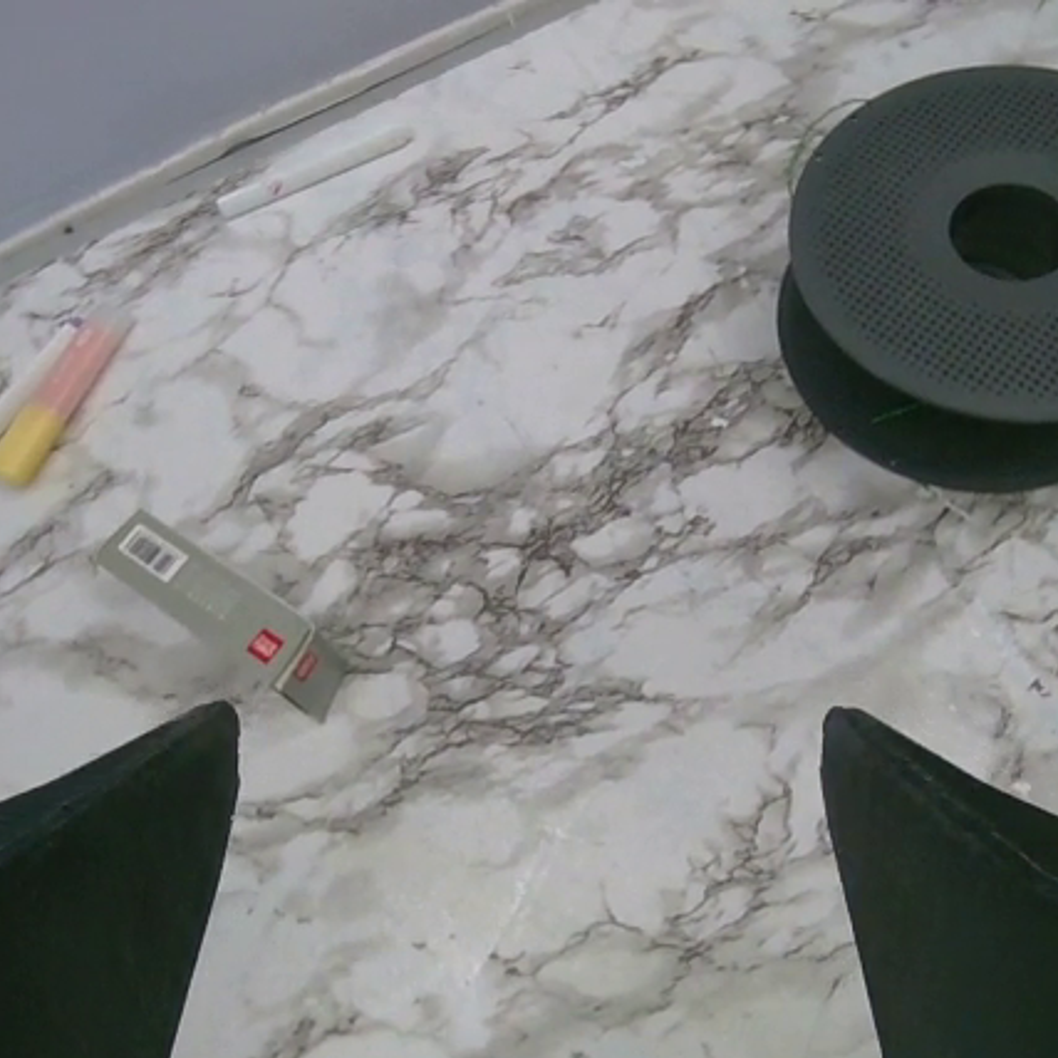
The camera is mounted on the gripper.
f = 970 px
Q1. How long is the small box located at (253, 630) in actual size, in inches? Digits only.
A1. 4.9

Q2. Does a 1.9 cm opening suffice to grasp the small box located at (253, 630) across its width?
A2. No.

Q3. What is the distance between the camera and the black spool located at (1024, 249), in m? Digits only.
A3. 0.459

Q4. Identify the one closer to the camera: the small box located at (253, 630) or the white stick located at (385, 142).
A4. small box

